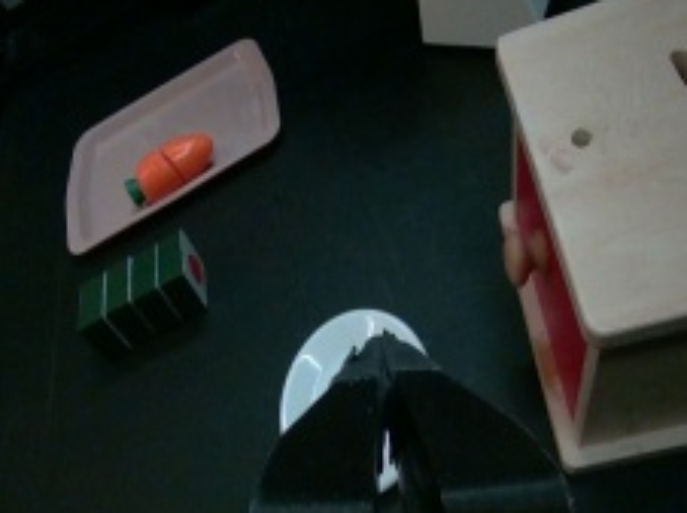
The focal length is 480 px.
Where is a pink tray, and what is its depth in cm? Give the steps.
Pixel: (229, 98)
Opposite edges: (68, 204), (271, 81)
Apparent size = √((271 − 68)² + (204 − 81)²) = 237 px
True size ≈ 20.6 cm
Distance from the camera = focal length × true size ÷ apparent size = 480 × 20.6 ÷ 237 = 41.7 cm
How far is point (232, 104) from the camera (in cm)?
45.1
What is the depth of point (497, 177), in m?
0.336
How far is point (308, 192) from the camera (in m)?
0.380
